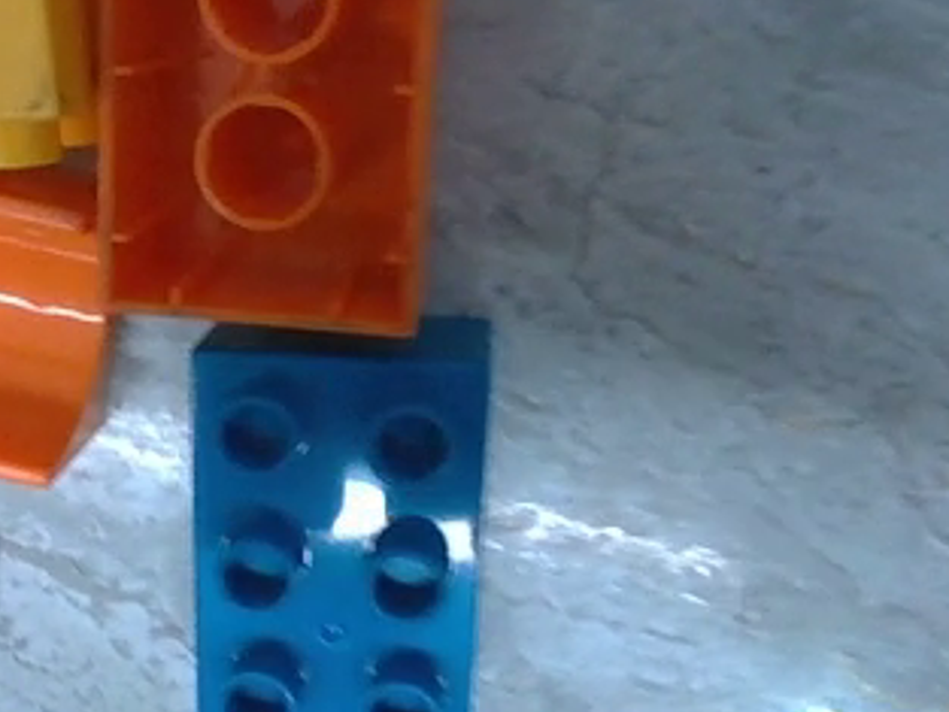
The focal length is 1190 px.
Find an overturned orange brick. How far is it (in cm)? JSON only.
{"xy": [271, 68], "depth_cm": 11.5}
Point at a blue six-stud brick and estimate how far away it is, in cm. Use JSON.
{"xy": [341, 534], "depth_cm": 12.7}
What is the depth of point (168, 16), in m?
0.114
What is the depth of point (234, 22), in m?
0.112
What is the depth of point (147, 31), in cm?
11.2
